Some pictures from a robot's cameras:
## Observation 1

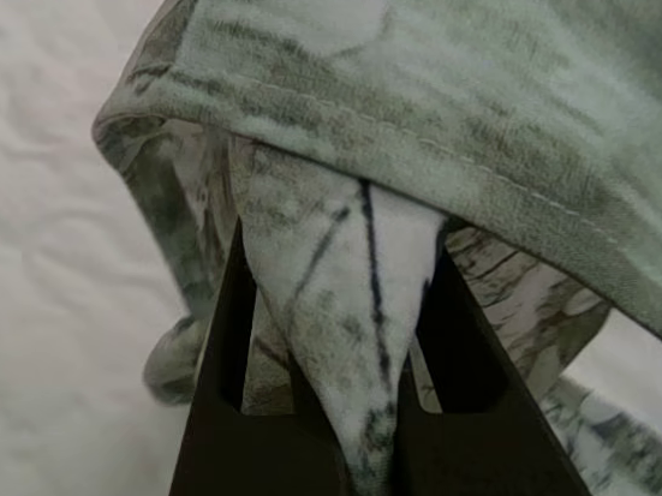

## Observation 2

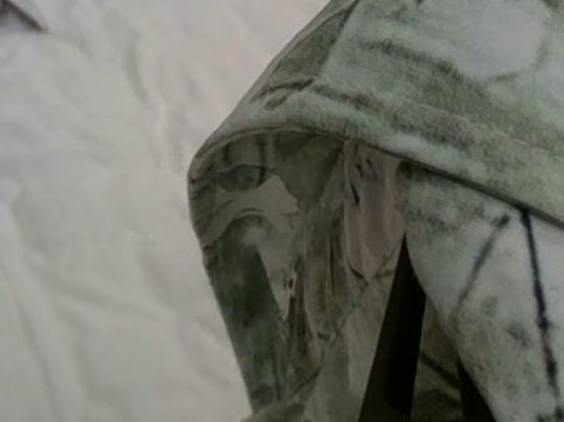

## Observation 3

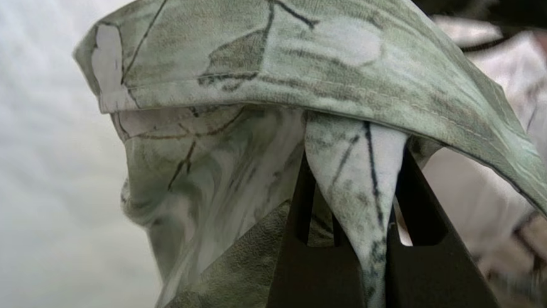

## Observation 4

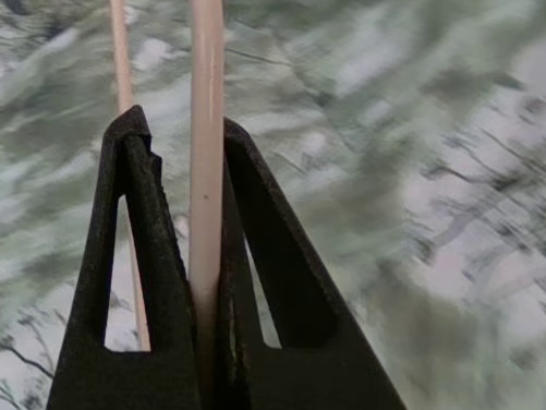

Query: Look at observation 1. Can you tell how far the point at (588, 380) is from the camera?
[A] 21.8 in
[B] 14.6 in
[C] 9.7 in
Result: A
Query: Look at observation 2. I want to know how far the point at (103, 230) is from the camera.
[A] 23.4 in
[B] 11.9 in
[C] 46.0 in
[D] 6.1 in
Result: A
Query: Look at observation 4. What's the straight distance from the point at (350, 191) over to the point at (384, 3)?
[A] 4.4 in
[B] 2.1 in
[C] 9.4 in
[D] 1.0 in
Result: A
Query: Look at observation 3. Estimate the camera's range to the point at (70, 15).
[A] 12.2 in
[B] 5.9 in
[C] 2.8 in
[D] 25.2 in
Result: D
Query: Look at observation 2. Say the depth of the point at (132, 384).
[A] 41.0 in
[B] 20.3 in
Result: B
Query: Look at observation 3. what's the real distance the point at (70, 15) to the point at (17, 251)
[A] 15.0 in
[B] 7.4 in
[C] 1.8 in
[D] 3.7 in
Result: A
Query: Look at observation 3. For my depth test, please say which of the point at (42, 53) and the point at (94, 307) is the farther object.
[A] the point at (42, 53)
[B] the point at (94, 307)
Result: A
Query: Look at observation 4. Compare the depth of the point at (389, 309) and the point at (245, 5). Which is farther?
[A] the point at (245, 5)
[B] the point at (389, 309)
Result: A
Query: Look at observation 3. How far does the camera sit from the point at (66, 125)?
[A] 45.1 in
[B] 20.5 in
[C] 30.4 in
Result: B
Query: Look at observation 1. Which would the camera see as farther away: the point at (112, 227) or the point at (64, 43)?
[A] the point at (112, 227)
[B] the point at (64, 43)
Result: B
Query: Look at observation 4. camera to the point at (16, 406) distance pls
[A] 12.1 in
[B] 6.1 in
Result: A
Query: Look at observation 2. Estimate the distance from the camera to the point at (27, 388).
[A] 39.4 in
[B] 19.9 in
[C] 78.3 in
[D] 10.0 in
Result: B
